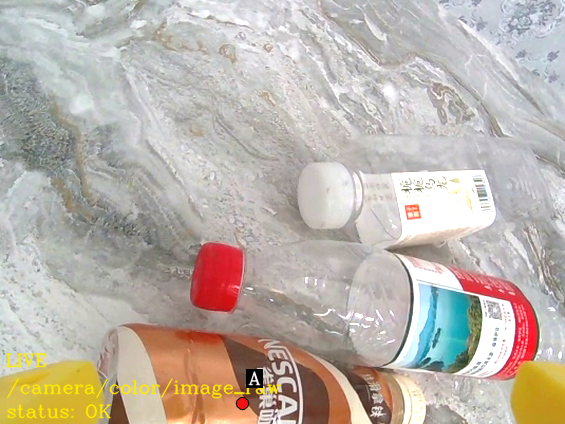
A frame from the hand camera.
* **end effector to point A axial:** 4.3 centimetres.
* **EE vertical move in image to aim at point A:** Down.
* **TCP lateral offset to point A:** 2.4 centimetres to the left.
